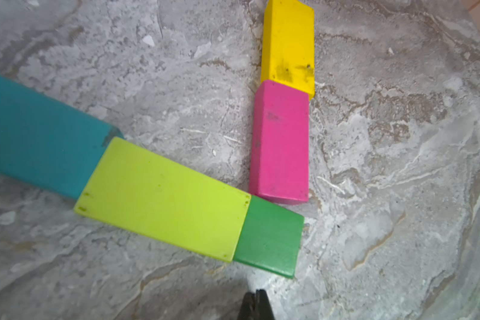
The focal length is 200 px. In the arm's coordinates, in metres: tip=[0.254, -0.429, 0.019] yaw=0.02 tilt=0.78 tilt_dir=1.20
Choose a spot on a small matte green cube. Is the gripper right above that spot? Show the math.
Small matte green cube: at (268, 242)
Spot straight below the gripper: (252, 296)
Offset right in the image ≈ 0.001 m
Offset up in the image ≈ 0.024 m
Image right, in the arm's axes = (cos(yaw), sin(yaw)) = (cos(0.02), sin(0.02)) = (1.000, 0.020)
Image up, in the arm's axes = (-sin(yaw), cos(yaw)) = (-0.020, 1.000)
Move = offset right × image right + offset up × image up = 0.001 × (1.000, 0.020) + 0.024 × (-0.020, 1.000) = (0.001, 0.024) m
Target = tip + move = (0.254, -0.429) + (0.001, 0.024) = (0.255, -0.405) m
Length of the move = √(0.001² + 0.024²) = 0.024 m
Lined up (within 0.02 m)? 0.024 ≥ 0.02, so no
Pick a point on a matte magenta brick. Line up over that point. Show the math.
Matte magenta brick: at (279, 143)
Spot straight below the gripper: (252, 296)
Offset right in the image ≈ 0.008 m
Offset up in the image ≈ 0.070 m
Image right, in the arm's axes = (cos(yaw), sin(yaw)) = (cos(0.02), sin(0.02)) = (1.000, 0.020)
Image up, in the arm's axes = (-sin(yaw), cos(yaw)) = (-0.020, 1.000)
Move = offset right × image right + offset up × image up = 0.008 × (1.000, 0.020) + 0.070 × (-0.020, 1.000) = (0.007, 0.070) m
Target = tip + move = (0.254, -0.429) + (0.007, 0.070) = (0.261, -0.359) m
Length of the move = √(0.007² + 0.070²) = 0.070 m
Lined up before moving (within 0.02 m)? 0.070 ≥ 0.02, so no
